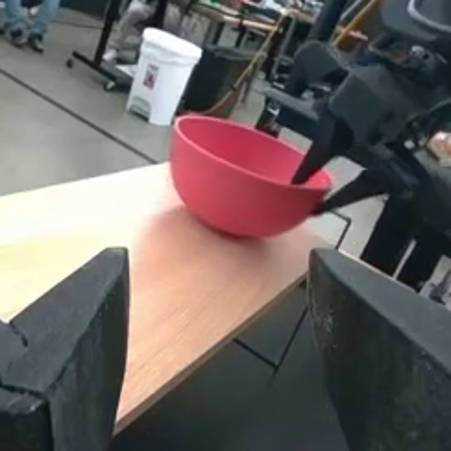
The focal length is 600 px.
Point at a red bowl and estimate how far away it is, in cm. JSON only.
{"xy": [217, 189], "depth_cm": 49.1}
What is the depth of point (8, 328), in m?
0.074
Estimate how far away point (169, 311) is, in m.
0.386
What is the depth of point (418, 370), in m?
0.068
